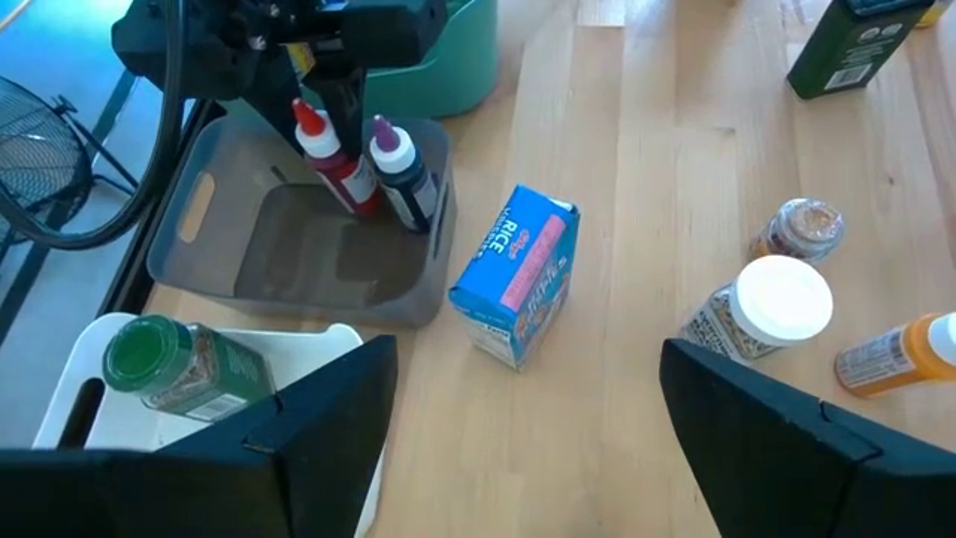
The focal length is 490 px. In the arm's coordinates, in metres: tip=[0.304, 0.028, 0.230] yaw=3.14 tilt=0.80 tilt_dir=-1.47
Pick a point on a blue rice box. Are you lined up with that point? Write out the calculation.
Blue rice box: at (514, 272)
Spot straight below the gripper: (536, 456)
Error right in the picture: about -0.007 m
Error up in the picture: about 0.075 m
Picture right, in the arm's axes = (cos(yaw), sin(yaw)) = (cos(3.14), sin(3.14)) = (-1.000, 0.002)
Picture up, in the arm's axes = (-sin(yaw), cos(yaw)) = (-0.002, -1.000)
Move = error right * picture right + error up * picture up = -0.007 * (-1.000, 0.002) + 0.075 * (-0.002, -1.000) = (0.007, -0.075) m
New position = tip + move = (0.304, 0.028) + (0.007, -0.075) = (0.311, -0.047) m
Distance to move = sqrt(0.007^2 + (-0.075)^2) = 0.075 m
Lined up (within 0.02 m)? 0.075 >= 0.02, so no
